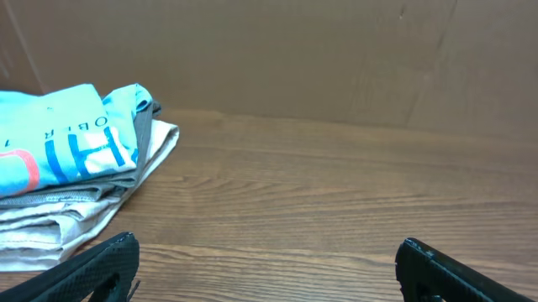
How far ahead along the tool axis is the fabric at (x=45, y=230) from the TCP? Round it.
Ignoring sideways offset, the fabric at (x=45, y=230) is ahead of the fingertips along the tool axis by 12cm.
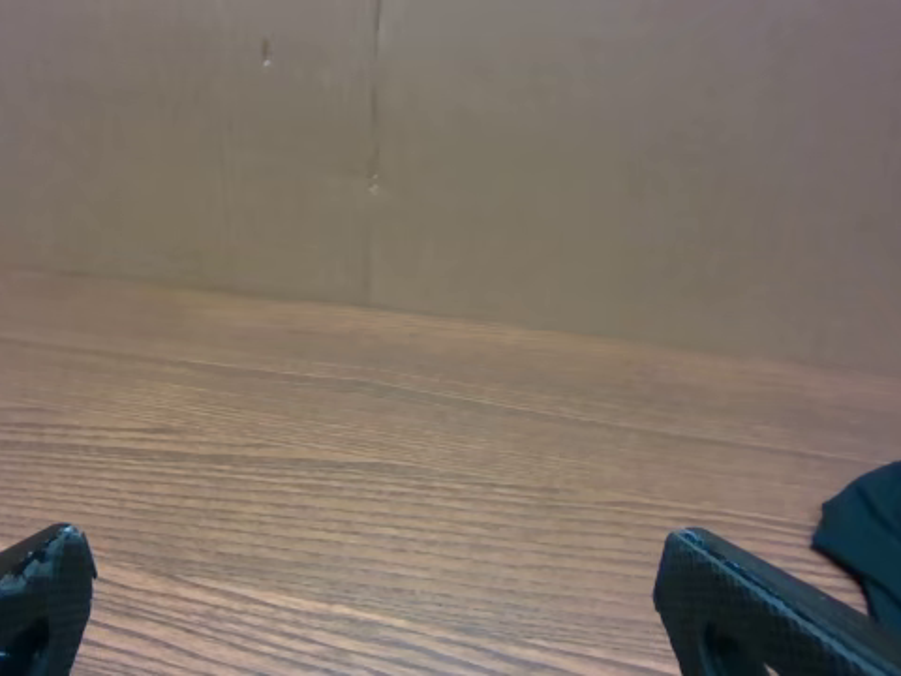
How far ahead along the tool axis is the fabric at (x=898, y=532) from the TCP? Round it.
Ignoring sideways offset, the fabric at (x=898, y=532) is ahead of the fingertips along the tool axis by 21cm.
